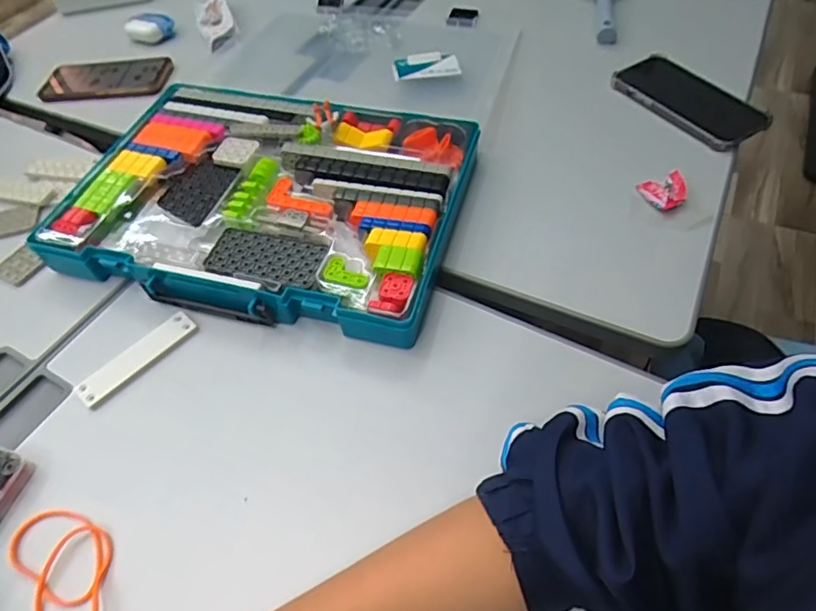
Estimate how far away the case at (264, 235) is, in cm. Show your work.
Endpoints: (27, 237), (429, 306)
True size ≈ 39.6 cm
Size in the image = √((429 - 27)² + (306 - 237)²) = 408 px
Focal length ≈ 550 px
Depth = focal length × true size / size in the image = 550 × 39.6 / 408 = 53.4 cm
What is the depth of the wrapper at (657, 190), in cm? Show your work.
Endpoints: (639, 194), (683, 176)
True size ≈ 4.6 cm
Size in the image = √((683 - 639)² + (194 - 176)²) = 48 px
Depth = focal length × true size / size in the image = 550 × 4.6 / 48 = 52.7 cm
